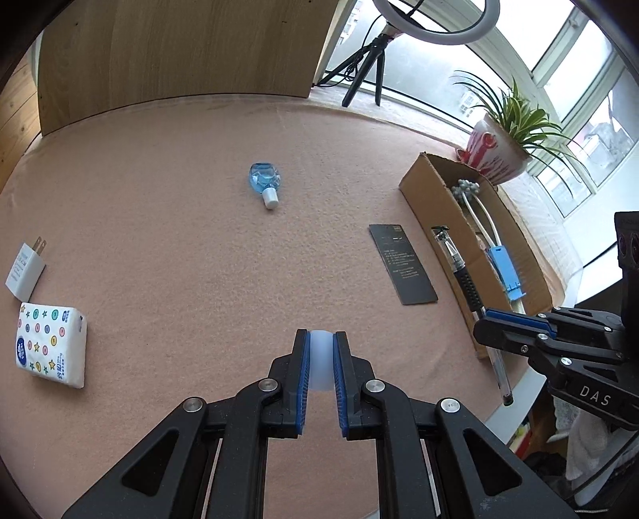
1. Tell me the distance between the camera and pixel (227, 131). Measure in meters. A rough figure will do. Reply in plain English.
I'd say 0.27 m.
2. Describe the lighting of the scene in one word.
Bright
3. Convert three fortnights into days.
Three fortnights are 42 days.
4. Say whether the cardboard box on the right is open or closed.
The cardboard box is open.
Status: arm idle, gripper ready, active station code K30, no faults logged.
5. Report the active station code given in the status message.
The active station code is K30.
6. Tell me the distance between the camera and pixel (190, 275). Measure in meters. A rough figure will do. Reply in plain English.
Pixel (190, 275) sits about 0.17 m away.
7. How far does pixel (516, 311) sit from the small white cap at (320, 365) in meters? A rough figure will do. Reply in plain English.
Best guess: 0.29 m.
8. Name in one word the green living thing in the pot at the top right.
Plant
9. Depth comparison between the pink tabletop at (159, 239) and the small white cap at (320, 365): which is farther? Reply in plain English.
The pink tabletop is further away.
